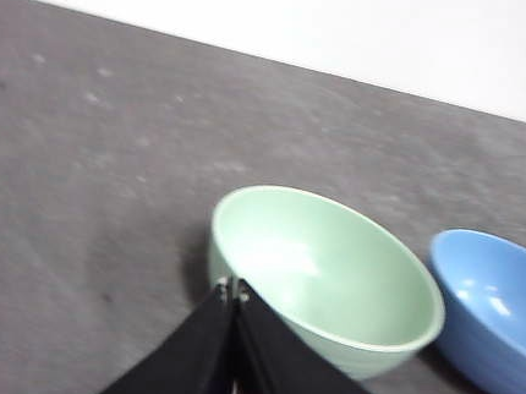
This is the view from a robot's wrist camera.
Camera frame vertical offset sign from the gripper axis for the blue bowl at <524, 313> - down
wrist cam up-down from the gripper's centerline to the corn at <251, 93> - not in the image
